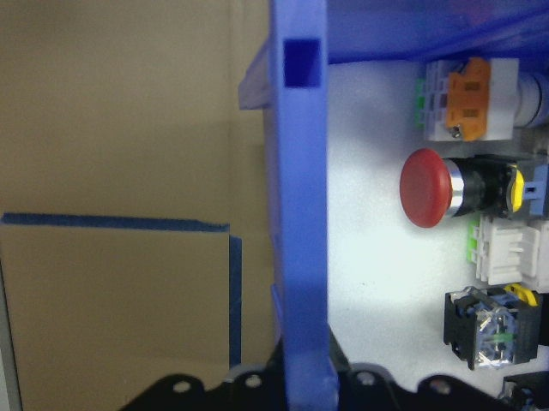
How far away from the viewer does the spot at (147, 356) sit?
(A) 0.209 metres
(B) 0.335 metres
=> B
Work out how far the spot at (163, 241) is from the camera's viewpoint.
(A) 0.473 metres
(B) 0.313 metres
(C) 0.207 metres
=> B
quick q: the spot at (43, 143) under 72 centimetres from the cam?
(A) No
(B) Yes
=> B
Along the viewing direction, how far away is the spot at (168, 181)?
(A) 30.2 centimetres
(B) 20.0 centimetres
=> A
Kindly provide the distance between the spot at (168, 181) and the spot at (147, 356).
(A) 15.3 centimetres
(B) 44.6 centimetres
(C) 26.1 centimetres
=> A
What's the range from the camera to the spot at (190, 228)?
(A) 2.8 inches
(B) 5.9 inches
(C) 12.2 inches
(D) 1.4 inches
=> C
